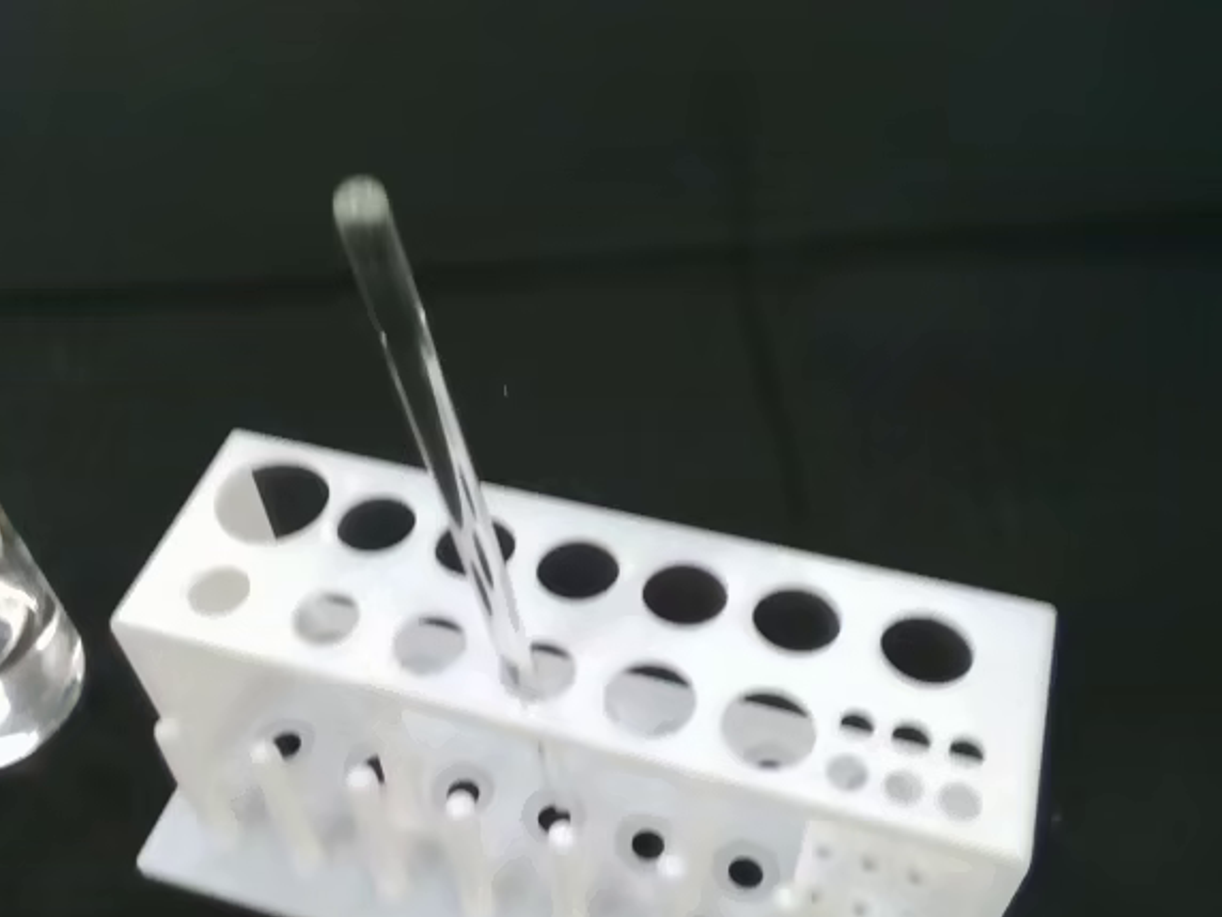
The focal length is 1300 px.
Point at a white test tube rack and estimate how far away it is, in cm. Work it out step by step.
Pixel: (802, 693)
Opposite edges: (131, 661), (1029, 855)
Span in the image = √((1029 - 131)² + (855 - 661)²) = 919 px
Real span ≈ 22.5 cm
Depth = focal length · real span / span in the image = 1300 · 22.5 / 919 = 31.8 cm
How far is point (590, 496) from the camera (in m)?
0.465
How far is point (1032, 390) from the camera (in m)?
0.489
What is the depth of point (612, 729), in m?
0.304
